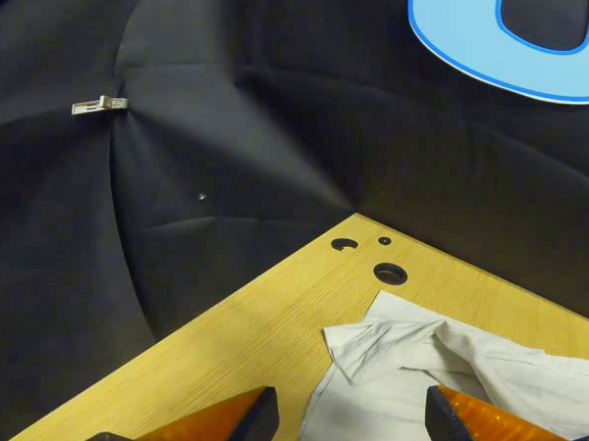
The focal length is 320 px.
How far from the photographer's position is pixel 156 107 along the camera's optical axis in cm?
50.3

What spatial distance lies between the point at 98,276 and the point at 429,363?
0.630 metres

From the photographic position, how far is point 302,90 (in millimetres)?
459

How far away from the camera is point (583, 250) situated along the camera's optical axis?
0.297m

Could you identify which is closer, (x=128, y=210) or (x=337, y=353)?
(x=337, y=353)

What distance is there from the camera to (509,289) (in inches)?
16.52

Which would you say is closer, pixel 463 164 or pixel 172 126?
pixel 463 164

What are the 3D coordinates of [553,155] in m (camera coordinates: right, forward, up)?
(0.299, 0.274, 0.102)

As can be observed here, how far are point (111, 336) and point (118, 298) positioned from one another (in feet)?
0.374

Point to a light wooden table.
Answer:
(277,354)

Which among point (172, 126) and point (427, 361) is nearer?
point (427, 361)

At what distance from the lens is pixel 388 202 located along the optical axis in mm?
508

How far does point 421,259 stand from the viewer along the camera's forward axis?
48.6 cm

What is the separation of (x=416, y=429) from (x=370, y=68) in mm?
495

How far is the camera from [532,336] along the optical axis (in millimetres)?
337

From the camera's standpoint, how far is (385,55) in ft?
1.128

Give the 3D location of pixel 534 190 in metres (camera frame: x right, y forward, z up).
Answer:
(0.303, 0.317, 0.054)

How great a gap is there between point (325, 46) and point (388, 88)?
0.118 metres
